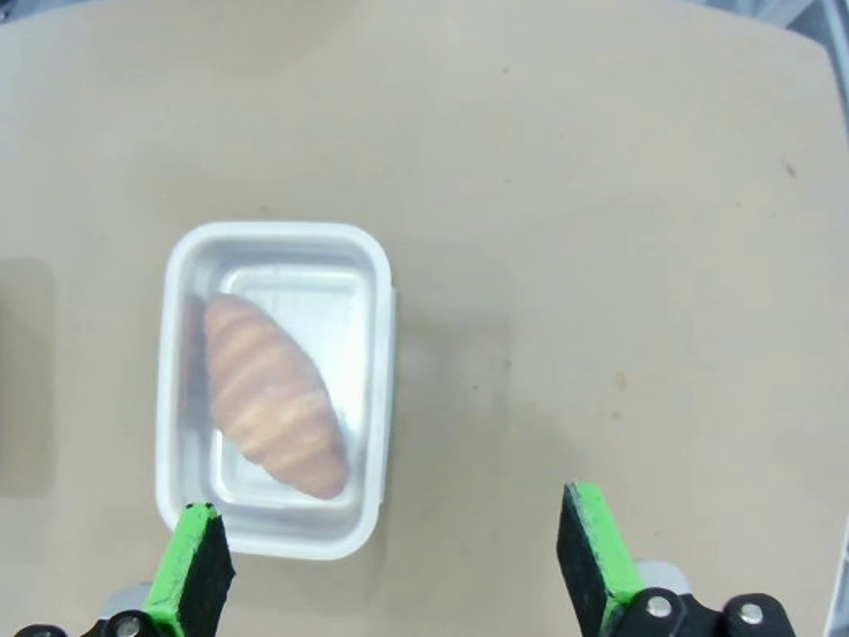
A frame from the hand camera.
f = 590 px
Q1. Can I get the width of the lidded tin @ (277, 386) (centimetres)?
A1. ~15 cm

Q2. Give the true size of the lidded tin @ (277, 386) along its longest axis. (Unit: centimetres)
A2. ~21 cm

